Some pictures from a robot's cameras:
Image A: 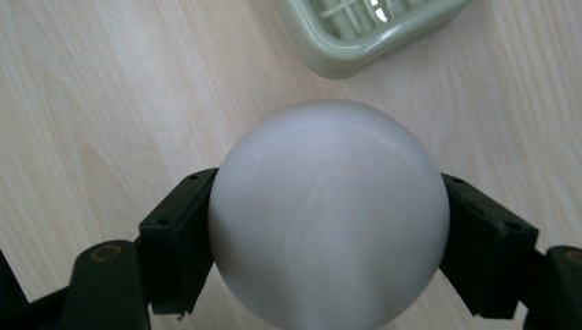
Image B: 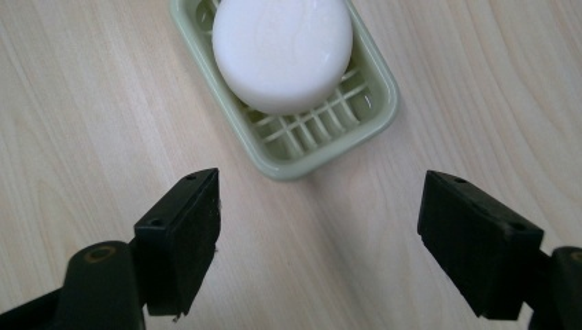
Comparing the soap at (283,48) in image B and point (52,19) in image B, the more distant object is point (52,19) in image B.
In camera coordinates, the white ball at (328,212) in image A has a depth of 0.068 meters.
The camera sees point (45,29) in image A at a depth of 0.154 meters.
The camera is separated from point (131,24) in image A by 0.153 meters.
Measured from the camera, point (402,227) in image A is 0.070 meters away.
